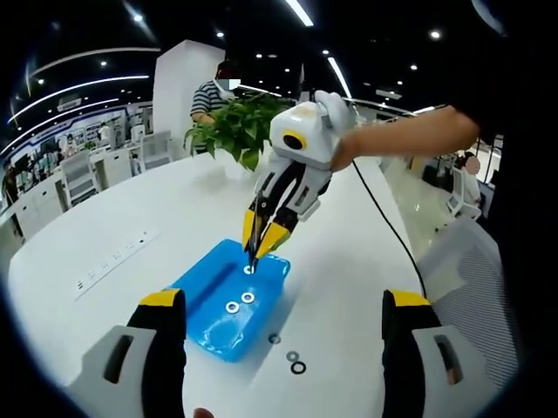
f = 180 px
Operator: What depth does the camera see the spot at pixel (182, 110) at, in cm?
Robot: 251.8 centimeters
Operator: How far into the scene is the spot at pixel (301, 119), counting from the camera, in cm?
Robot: 16.5 centimeters
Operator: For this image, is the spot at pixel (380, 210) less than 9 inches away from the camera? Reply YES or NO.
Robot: NO
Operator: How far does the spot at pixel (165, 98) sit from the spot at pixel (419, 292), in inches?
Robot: 153.5 inches
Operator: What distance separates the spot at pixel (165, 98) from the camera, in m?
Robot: 2.397 meters
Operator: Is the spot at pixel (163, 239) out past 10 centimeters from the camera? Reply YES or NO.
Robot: YES
